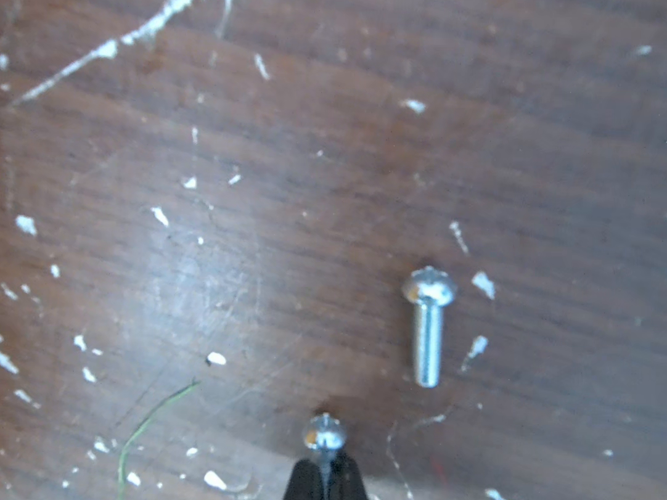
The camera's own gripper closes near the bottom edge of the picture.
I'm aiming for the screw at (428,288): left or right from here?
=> Confirmed: right.
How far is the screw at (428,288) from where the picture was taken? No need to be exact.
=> 0.08 meters from the camera.
